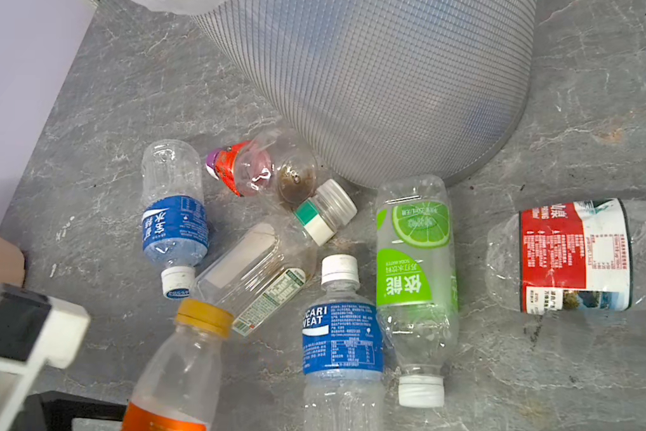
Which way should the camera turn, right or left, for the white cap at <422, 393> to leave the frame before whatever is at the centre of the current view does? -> Left
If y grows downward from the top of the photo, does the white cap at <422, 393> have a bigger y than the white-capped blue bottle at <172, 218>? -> Yes
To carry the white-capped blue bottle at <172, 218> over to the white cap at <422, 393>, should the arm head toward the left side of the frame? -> No
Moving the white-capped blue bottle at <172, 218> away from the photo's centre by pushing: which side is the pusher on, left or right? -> Right
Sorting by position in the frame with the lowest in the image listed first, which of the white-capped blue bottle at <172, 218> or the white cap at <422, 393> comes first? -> The white cap
